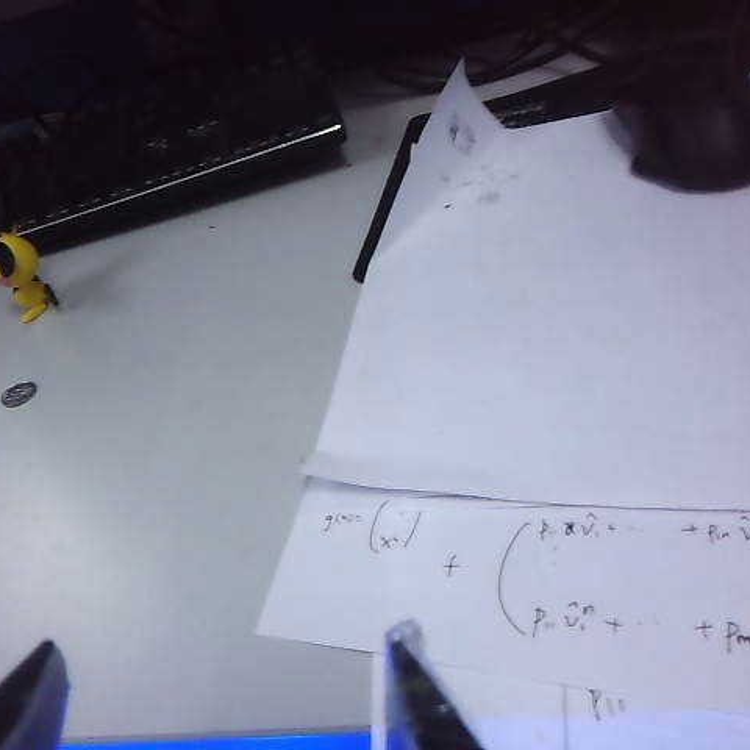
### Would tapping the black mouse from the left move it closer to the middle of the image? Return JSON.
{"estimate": "no"}

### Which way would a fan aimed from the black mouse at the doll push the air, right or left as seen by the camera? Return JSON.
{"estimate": "left"}

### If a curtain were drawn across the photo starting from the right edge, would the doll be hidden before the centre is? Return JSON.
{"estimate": "no"}

